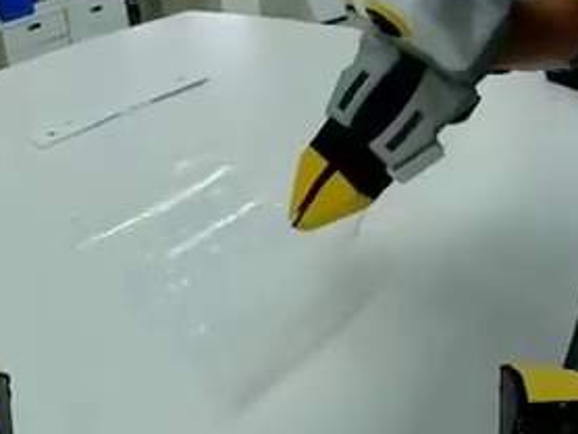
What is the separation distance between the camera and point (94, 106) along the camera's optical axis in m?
0.61

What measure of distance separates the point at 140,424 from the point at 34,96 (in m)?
0.69

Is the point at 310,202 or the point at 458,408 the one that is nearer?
the point at 458,408

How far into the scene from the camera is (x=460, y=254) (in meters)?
0.32

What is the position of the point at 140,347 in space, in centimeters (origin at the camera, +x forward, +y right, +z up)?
(26.0, -9.2, -8.5)

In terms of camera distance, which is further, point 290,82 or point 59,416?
point 290,82

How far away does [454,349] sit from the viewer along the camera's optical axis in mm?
253

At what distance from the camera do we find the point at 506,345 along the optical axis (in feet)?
0.82

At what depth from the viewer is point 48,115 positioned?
0.60 meters

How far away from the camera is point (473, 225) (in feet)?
1.16

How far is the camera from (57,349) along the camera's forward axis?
253mm

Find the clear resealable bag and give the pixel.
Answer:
(198, 219)

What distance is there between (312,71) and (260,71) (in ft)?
0.29

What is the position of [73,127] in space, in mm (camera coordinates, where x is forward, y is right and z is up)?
(543, -294, 119)

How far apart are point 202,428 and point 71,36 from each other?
2.47 meters

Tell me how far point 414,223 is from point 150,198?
240 mm

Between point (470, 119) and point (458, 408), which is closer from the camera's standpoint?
point (458, 408)

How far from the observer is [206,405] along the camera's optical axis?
227mm
